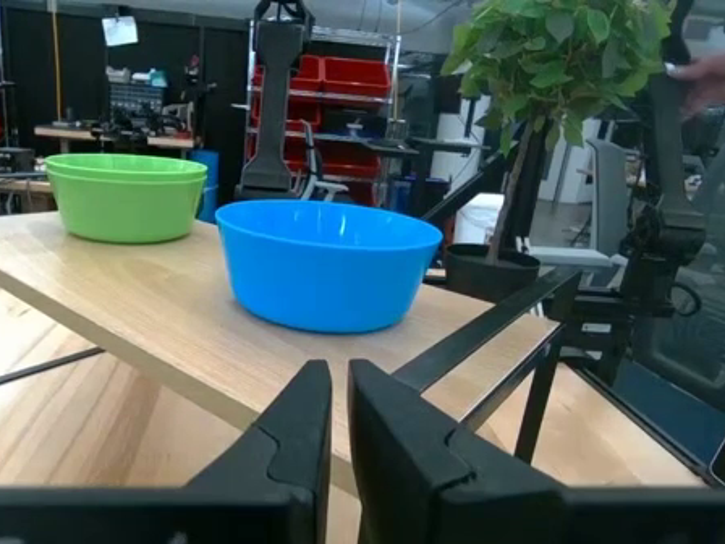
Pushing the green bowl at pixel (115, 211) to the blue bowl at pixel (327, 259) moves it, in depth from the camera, closer
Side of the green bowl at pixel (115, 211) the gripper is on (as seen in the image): right
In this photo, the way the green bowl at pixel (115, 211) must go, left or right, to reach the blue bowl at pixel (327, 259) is right.
